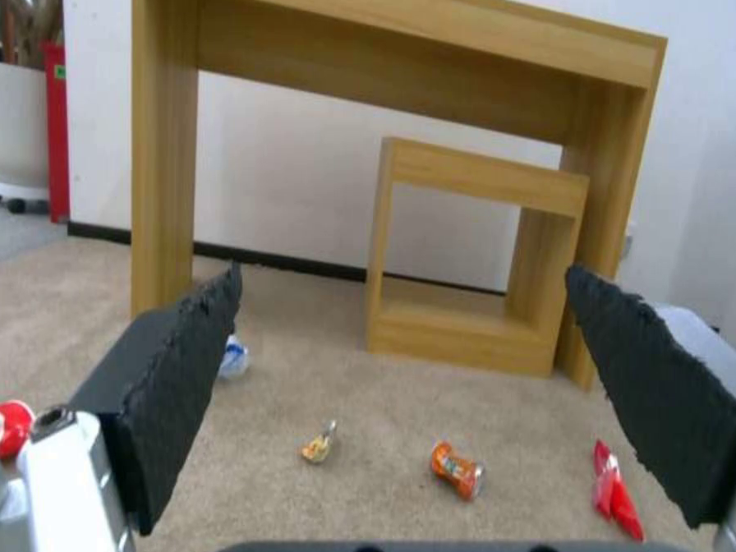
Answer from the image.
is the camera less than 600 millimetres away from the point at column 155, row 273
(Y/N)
N
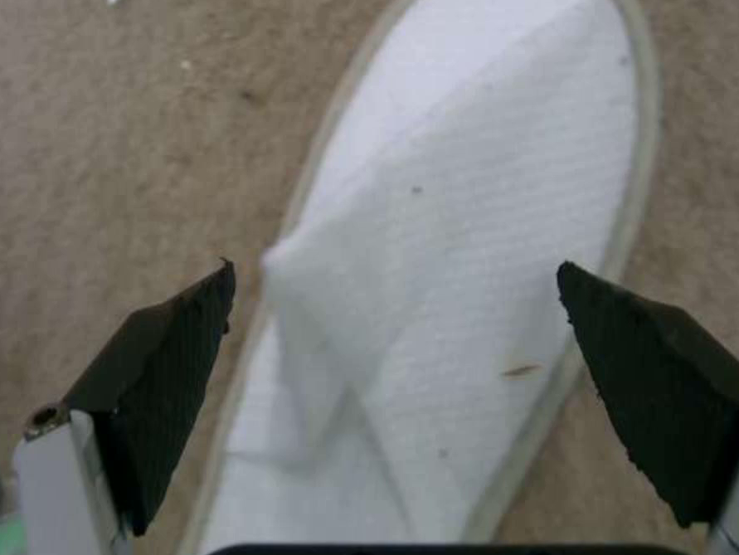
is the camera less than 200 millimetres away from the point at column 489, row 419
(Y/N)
Y
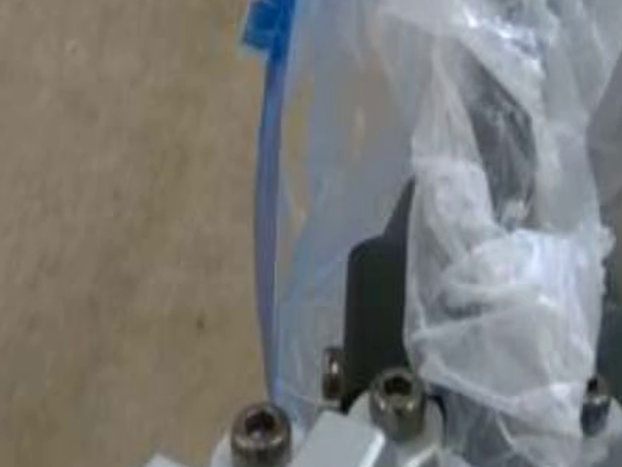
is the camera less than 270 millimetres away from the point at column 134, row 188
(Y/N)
N
